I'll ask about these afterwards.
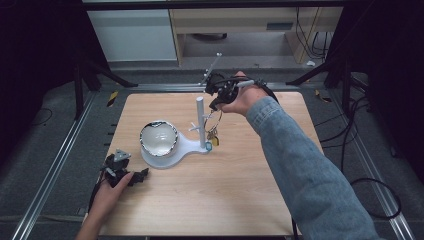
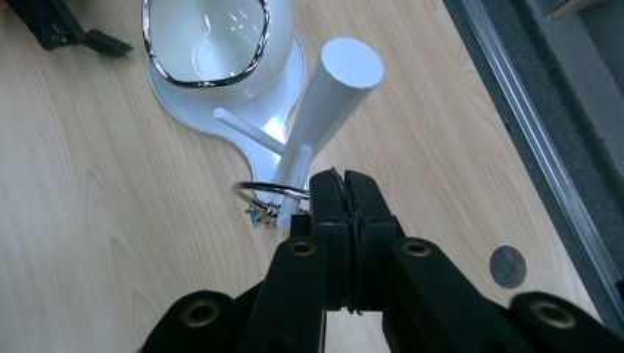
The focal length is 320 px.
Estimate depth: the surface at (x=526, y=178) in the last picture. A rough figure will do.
0.40 m

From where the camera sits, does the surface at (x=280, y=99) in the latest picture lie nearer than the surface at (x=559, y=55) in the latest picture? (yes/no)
yes

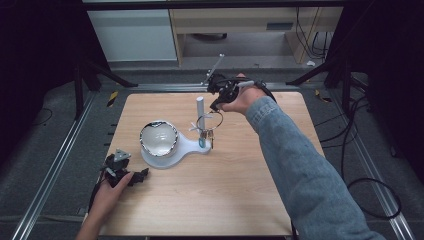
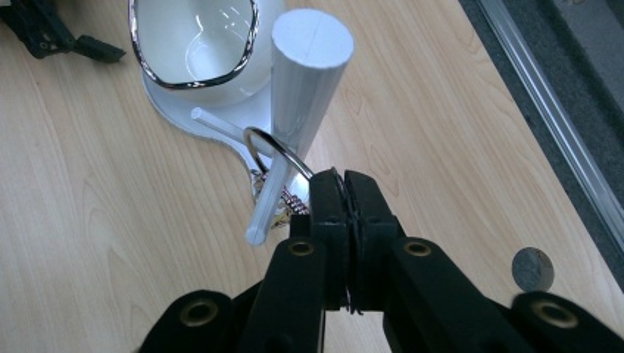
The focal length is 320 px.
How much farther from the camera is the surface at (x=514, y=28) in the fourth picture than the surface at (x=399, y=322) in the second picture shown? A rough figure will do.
1.09 m

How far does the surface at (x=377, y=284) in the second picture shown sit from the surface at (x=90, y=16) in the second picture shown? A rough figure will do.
0.42 m

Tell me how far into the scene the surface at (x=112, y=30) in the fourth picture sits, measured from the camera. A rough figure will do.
0.34 m

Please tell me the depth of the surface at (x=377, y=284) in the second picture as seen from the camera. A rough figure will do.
0.08 m

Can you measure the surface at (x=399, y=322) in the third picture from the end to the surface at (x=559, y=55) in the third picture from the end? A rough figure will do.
1.61 m

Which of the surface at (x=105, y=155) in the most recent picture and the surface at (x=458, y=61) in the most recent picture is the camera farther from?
the surface at (x=458, y=61) in the most recent picture

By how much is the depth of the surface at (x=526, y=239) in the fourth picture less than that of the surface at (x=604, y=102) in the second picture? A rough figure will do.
0.90 m

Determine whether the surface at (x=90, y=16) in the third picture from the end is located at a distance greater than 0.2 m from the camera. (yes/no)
yes

